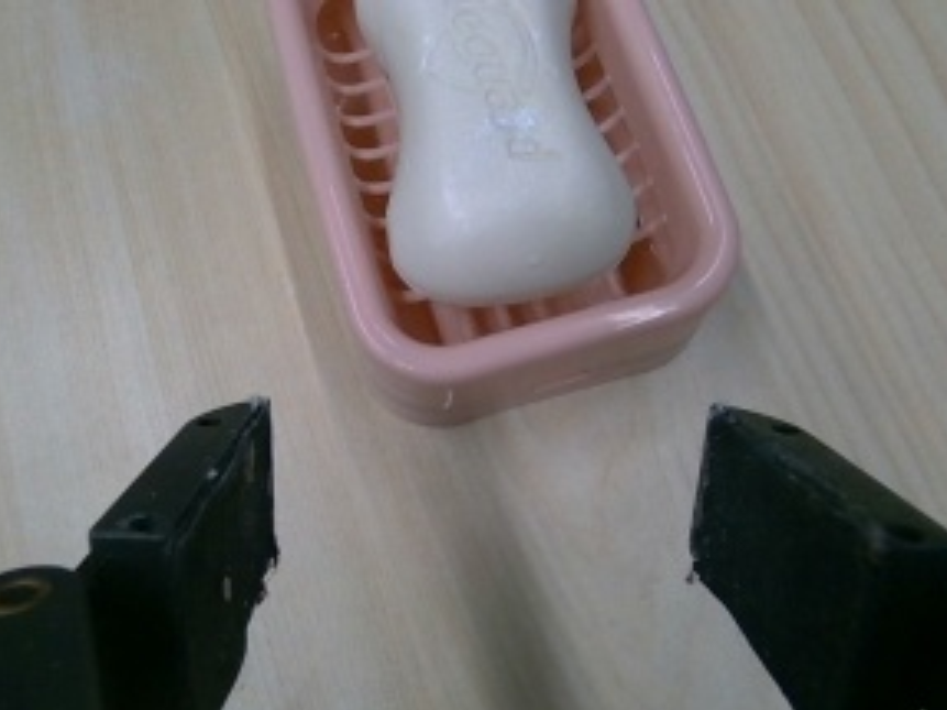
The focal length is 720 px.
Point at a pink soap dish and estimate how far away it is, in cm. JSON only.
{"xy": [460, 361], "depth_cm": 14.6}
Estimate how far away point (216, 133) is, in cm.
20.2
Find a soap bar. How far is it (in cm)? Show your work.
Position in the image: (509, 209)
Opposite edges: (400, 156), (596, 129)
Span in the image = sqrt((596 - 400)**2 + (156 - 129)**2) = 198 px
Real span ~ 4.0 cm
Distance from the camera = focal length * real span / span in the image = 720 * 4.0 / 198 = 14.5 cm
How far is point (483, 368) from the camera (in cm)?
14.6
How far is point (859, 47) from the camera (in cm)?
19.9
